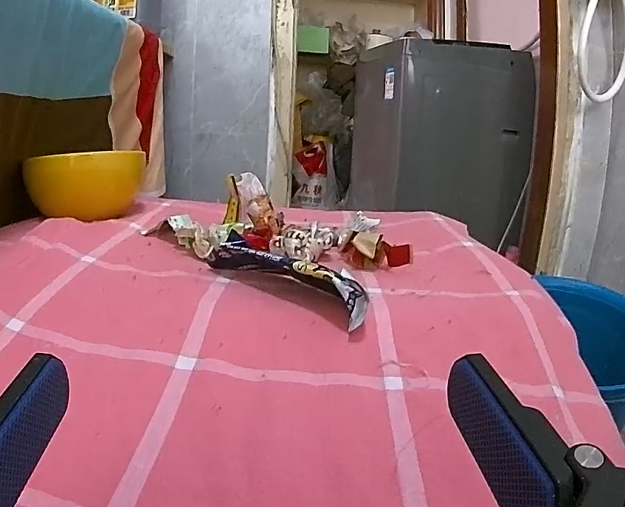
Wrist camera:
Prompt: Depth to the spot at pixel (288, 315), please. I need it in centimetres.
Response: 26.3

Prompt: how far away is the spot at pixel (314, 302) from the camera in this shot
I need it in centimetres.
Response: 27.9

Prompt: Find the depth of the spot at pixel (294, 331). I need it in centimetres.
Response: 24.8

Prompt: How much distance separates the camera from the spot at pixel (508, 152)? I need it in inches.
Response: 51.9

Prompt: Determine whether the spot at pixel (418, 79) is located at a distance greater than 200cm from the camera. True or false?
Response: false

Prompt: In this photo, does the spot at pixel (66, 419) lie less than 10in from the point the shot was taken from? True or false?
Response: true

